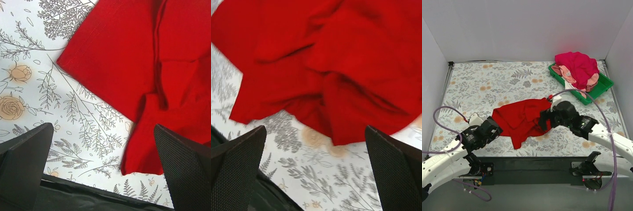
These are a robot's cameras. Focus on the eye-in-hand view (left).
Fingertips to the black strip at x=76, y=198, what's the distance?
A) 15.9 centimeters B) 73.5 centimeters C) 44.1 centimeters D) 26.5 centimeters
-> A)
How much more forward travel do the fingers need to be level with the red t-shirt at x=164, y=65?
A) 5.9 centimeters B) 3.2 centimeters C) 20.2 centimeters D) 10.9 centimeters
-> D)
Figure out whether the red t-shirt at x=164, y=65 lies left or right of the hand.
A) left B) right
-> B)
